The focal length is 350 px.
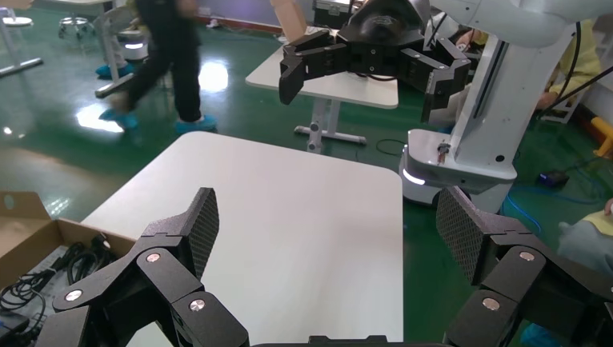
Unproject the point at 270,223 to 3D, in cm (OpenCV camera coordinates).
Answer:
(-7.3, 10.2, 70.6)

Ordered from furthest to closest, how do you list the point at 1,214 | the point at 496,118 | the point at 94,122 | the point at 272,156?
the point at 94,122 → the point at 496,118 → the point at 272,156 → the point at 1,214

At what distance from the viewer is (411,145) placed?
2092 millimetres

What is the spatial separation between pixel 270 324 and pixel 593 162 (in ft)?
11.30

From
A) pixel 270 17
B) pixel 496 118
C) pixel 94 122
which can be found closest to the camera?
pixel 496 118

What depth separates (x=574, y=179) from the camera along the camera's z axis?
2661 millimetres

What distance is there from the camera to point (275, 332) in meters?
0.51

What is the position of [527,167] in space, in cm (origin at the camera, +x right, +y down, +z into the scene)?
(175.2, -4.7, 276.2)

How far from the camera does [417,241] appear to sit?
1903mm

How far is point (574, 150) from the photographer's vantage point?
307.8cm

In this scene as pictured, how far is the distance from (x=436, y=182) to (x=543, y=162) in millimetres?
1456

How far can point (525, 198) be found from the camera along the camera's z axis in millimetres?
2390

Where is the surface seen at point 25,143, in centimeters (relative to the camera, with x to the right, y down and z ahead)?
(-178.7, -19.0, 217.0)

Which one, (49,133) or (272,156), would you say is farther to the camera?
(49,133)

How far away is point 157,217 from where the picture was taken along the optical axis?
688 mm

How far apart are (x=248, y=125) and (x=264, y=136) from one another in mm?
208

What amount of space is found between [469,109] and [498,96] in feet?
0.52

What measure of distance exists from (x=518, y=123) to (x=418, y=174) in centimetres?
57.2

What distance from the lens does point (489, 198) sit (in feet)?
6.45

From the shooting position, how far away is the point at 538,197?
7.925 ft

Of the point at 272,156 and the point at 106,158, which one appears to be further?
the point at 106,158

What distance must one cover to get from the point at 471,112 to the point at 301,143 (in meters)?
1.16

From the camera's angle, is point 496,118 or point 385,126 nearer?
point 496,118
